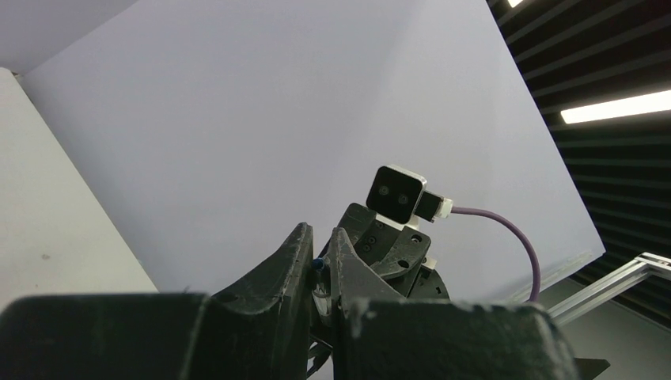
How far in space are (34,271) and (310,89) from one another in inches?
22.01

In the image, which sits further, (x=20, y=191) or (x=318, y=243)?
(x=318, y=243)

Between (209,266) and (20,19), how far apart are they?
56.2 centimetres

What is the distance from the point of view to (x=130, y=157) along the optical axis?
2.372 ft

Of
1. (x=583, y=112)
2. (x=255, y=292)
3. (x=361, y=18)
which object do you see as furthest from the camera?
(x=583, y=112)

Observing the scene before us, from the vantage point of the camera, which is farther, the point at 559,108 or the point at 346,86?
the point at 559,108

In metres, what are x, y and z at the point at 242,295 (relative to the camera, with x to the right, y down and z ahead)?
(-0.020, 0.022, 0.074)

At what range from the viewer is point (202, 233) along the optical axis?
741mm

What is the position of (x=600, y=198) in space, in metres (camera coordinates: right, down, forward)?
(1.948, 0.029, 2.464)

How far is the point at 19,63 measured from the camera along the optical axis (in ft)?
2.223

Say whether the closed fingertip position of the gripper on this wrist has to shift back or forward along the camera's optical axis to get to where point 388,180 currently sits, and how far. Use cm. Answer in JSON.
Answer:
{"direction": "forward", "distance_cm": 14.4}

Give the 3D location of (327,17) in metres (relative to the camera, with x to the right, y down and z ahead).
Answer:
(-0.013, -0.372, 0.715)

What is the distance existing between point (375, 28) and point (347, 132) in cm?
22.6

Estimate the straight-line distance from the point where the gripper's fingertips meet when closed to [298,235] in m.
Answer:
0.024

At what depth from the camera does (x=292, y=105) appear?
72.7cm

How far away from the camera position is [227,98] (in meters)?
0.721

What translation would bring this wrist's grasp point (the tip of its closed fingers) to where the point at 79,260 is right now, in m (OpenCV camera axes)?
(-0.417, 0.094, 0.413)

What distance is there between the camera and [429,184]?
0.756 meters

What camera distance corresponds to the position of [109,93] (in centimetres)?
71.1

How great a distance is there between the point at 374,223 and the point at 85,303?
24.6cm

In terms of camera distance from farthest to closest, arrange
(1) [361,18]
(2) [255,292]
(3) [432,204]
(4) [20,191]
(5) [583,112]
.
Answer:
(5) [583,112] → (1) [361,18] → (4) [20,191] → (3) [432,204] → (2) [255,292]

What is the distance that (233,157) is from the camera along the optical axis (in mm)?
731

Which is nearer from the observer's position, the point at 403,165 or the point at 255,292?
the point at 255,292

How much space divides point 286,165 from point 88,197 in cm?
39.5

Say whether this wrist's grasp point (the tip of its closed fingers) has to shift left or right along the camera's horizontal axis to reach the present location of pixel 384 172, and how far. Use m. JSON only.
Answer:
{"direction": "right", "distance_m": 0.048}

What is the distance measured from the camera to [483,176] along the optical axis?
0.757 metres

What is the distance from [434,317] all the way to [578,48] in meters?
2.620
